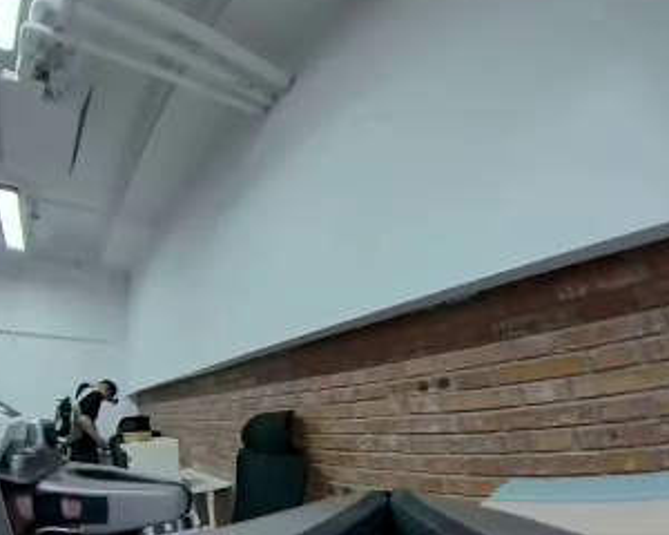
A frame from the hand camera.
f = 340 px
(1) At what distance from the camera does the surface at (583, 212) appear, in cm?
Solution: Approximately 58.3 centimetres.
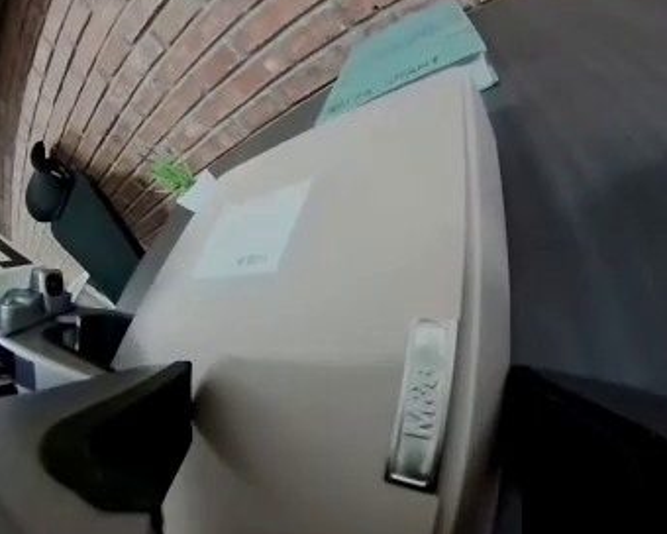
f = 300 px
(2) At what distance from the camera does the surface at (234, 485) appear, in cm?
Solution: Approximately 9.4 centimetres.
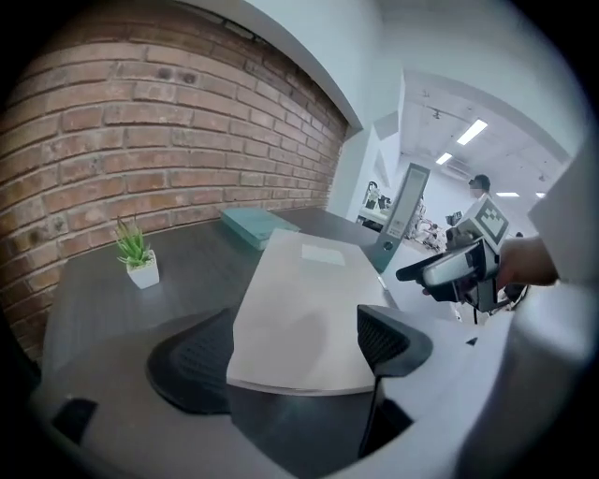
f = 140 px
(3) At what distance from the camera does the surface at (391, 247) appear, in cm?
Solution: Approximately 36.5 centimetres.
